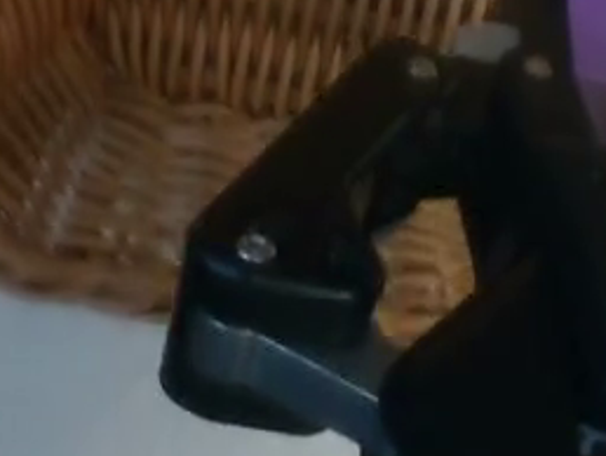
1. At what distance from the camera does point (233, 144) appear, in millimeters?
346 millimeters
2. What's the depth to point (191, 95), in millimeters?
349 millimeters
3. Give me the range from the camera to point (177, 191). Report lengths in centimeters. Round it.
33 centimeters
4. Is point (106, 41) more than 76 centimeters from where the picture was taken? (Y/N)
N
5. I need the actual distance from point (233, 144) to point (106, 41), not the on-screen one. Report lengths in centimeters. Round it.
4 centimeters
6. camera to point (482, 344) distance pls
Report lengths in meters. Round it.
0.14 meters
